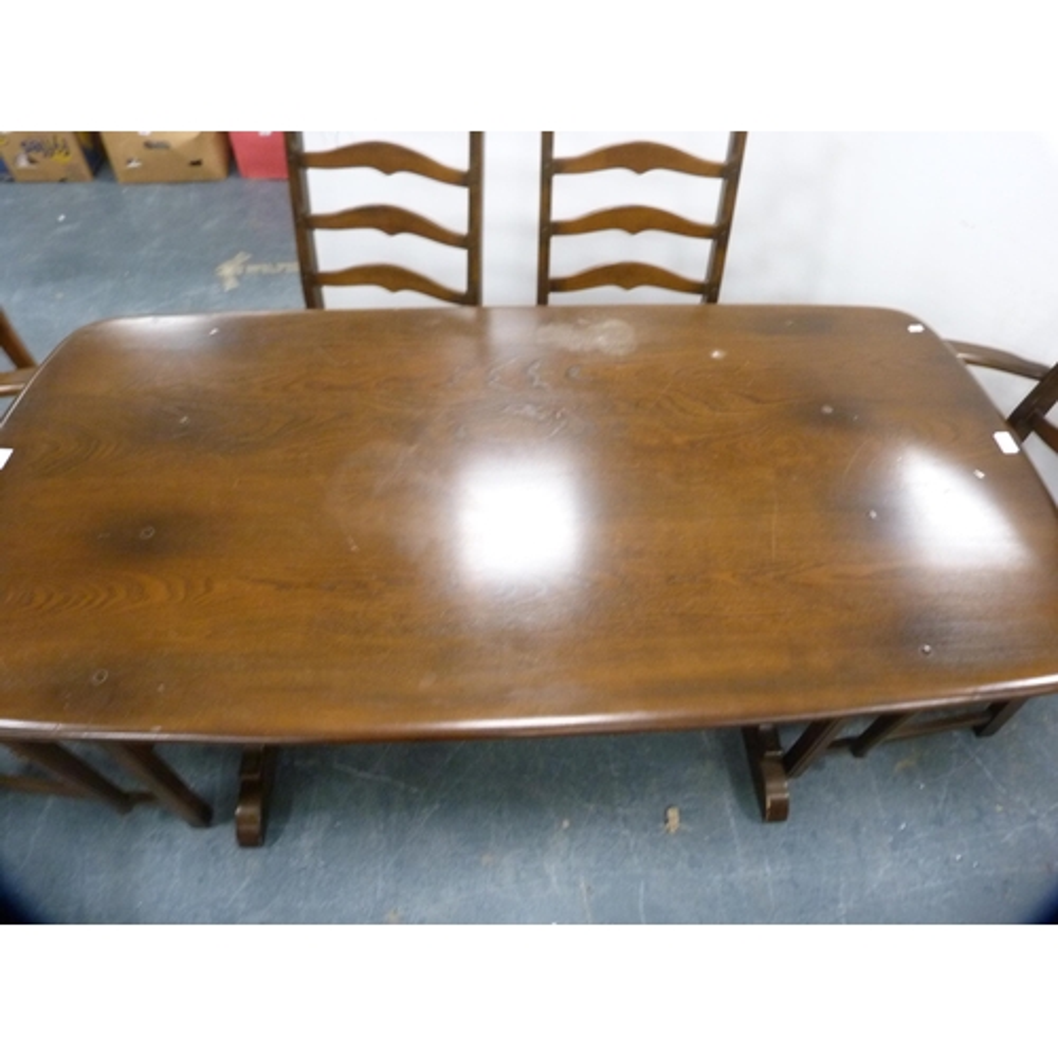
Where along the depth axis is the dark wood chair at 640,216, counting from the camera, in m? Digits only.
1.80
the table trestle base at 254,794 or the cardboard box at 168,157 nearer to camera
table trestle base
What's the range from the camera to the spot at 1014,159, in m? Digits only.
1.82
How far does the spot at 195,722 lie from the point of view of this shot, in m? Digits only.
1.20
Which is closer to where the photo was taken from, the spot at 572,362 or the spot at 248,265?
spot at 572,362
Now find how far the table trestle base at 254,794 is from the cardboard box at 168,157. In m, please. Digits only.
2.56
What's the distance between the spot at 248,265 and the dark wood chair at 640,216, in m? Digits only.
1.71
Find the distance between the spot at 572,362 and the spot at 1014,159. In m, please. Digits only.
1.07
